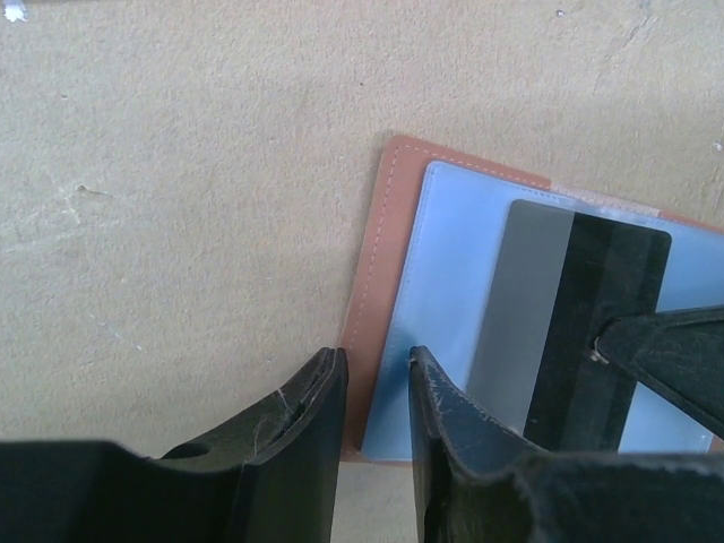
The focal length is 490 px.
Could you figure out which of point (694,138) and point (341,102) is farther away? Answer: point (694,138)
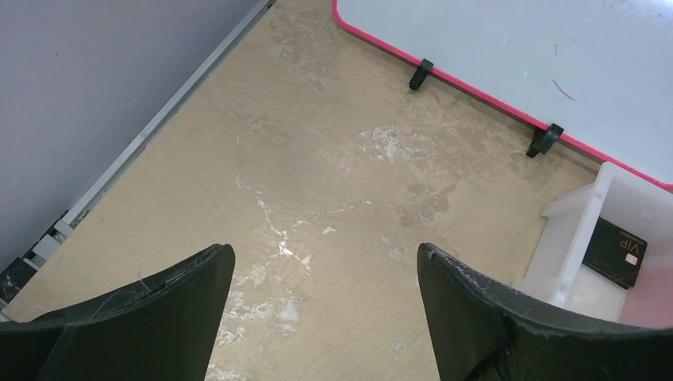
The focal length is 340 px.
Could you figure out which of point (71,310) and point (452,43) is farther away? Answer: point (452,43)
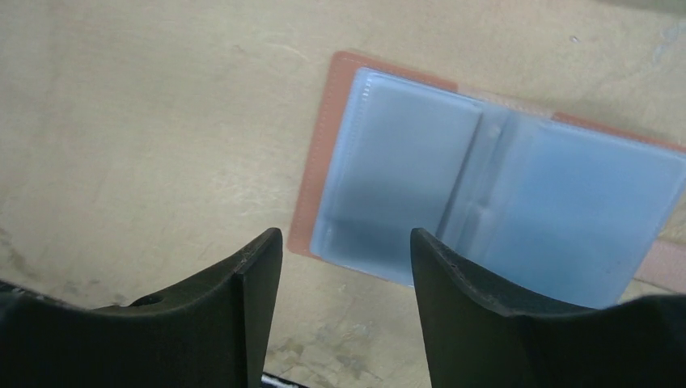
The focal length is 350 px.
Could you figure out which of point (594,212) and point (307,317) is farther away? Answer: point (307,317)
